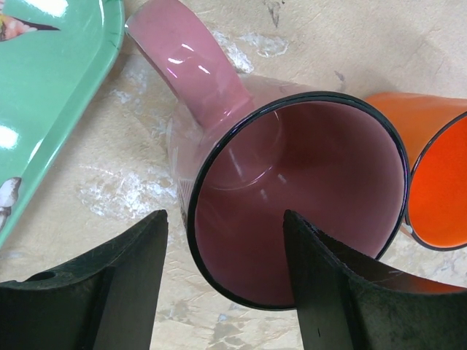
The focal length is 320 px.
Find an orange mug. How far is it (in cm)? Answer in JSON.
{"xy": [465, 136], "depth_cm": 20.5}
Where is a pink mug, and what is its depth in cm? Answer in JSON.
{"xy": [280, 146], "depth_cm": 20.6}
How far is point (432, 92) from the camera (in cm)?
24.9
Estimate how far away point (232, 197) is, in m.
0.203
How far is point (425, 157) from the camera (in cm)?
24.2
